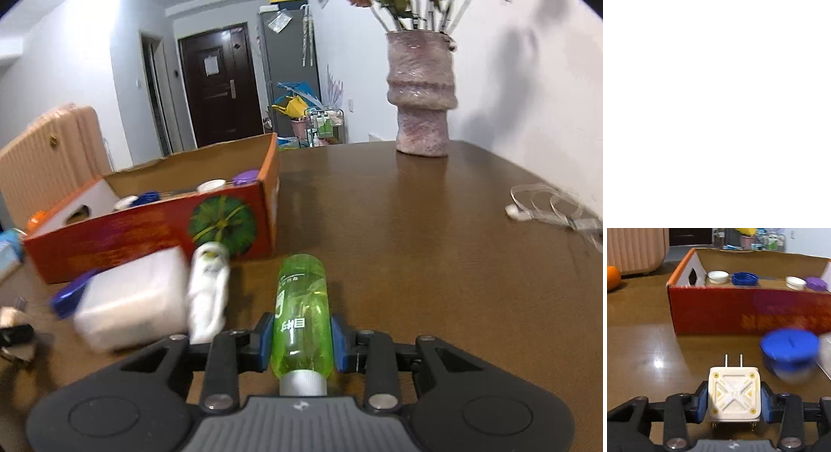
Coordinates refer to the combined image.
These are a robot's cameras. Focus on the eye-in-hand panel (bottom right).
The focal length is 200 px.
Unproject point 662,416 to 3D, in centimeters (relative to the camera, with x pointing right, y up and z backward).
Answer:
(-3.0, -3.9, -9.4)

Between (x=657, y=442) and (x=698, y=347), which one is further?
(x=698, y=347)

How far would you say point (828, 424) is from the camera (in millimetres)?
66

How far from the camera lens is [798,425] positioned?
0.067m

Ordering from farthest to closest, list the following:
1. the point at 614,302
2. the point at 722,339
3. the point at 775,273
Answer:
1. the point at 775,273
2. the point at 614,302
3. the point at 722,339

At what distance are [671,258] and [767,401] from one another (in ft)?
12.350

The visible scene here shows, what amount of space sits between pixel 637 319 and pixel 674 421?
0.259 m

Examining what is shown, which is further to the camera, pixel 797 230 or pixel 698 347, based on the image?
pixel 797 230

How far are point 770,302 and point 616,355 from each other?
0.673 ft

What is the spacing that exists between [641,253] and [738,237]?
2672 mm

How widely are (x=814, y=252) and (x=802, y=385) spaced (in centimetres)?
145.5

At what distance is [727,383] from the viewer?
0.431 ft

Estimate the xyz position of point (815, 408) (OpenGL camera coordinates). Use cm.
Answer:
(4.9, -3.6, -8.9)

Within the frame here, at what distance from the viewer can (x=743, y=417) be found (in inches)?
4.69

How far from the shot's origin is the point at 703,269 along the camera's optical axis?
1.382ft

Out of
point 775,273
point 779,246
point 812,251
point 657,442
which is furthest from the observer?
point 779,246

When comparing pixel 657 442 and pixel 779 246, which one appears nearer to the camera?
pixel 657 442

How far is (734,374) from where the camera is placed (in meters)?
0.135

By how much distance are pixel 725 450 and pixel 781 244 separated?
2117 mm

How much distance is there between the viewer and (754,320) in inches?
9.51

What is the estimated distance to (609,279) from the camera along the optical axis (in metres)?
0.372

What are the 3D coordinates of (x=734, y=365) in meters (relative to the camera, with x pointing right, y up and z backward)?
(0.017, -0.029, -0.218)

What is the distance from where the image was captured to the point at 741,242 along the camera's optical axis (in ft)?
8.602
